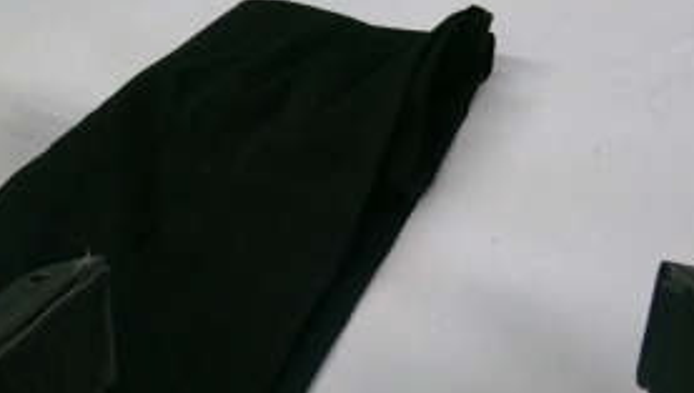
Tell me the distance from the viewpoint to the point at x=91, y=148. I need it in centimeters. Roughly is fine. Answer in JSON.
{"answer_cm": 29}

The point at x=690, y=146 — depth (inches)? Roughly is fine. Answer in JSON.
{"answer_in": 9}

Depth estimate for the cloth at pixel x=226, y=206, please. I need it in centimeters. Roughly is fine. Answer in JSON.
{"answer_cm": 24}

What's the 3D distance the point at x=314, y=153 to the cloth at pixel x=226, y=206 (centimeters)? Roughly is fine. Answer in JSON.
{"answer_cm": 5}

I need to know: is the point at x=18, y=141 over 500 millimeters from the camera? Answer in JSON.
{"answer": false}

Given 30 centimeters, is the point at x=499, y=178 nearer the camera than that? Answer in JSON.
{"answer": true}

